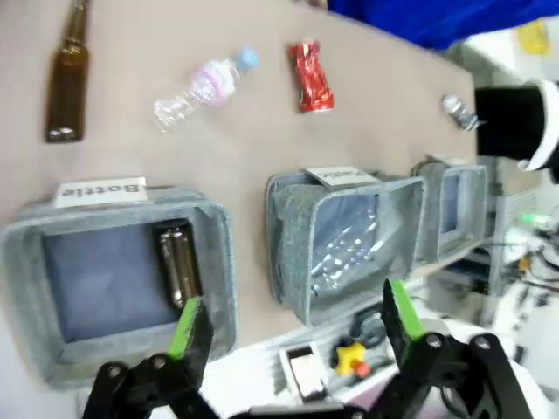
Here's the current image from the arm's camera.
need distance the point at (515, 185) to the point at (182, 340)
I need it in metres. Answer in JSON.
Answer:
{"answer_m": 2.207}
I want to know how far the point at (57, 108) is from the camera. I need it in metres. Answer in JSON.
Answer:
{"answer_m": 0.284}
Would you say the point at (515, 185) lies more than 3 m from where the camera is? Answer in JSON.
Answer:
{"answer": false}
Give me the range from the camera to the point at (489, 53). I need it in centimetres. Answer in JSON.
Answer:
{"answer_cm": 94.7}
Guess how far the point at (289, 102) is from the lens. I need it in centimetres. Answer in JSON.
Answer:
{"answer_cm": 49.4}
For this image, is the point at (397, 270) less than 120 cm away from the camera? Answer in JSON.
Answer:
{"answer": true}
